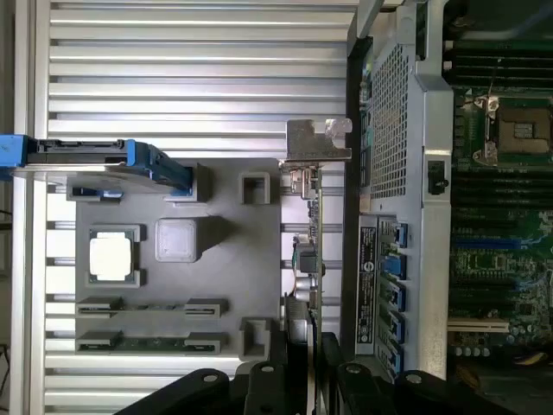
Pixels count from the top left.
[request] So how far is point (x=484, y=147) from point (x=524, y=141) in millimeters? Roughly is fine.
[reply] 42
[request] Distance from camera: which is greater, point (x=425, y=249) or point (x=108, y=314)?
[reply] point (x=108, y=314)
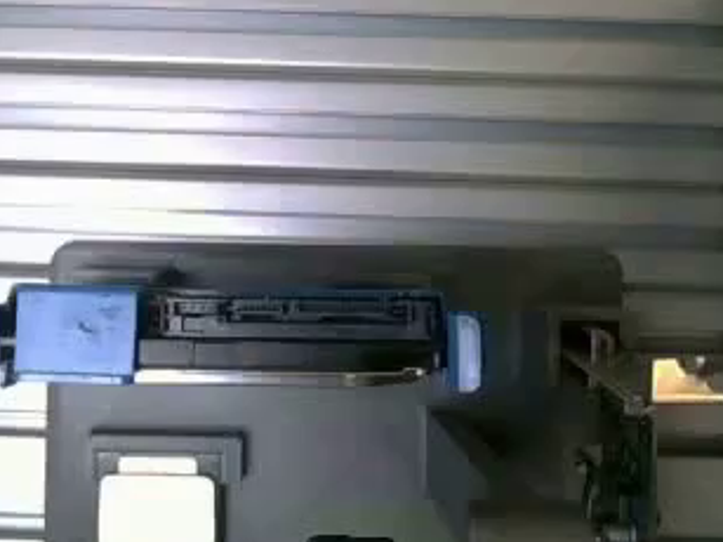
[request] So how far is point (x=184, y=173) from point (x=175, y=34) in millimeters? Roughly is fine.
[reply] 55
